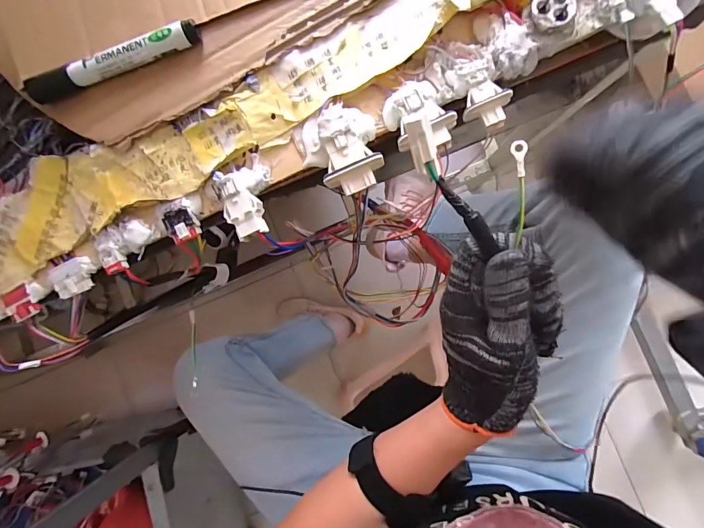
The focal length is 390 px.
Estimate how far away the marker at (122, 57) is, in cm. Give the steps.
Opposite edges: (28, 95), (198, 29)
Physical size across the view ≈ 13.3 cm
Apparent size = √((198 − 28)² + (95 − 29)²) = 182 px
Depth = focal length × physical size ÷ apparent size = 390 × 13.3 ÷ 182 = 28.5 cm
